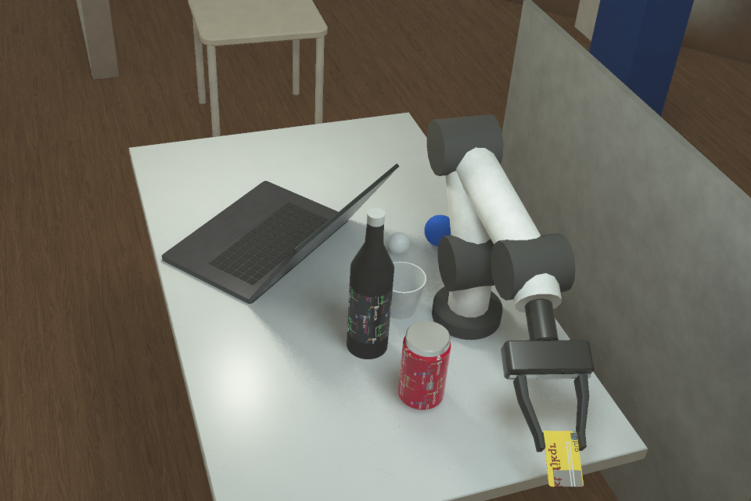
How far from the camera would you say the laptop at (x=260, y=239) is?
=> 189 cm
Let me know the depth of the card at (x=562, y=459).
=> 140 cm
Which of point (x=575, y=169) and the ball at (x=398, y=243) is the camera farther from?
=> point (x=575, y=169)
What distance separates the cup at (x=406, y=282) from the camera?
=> 177 cm
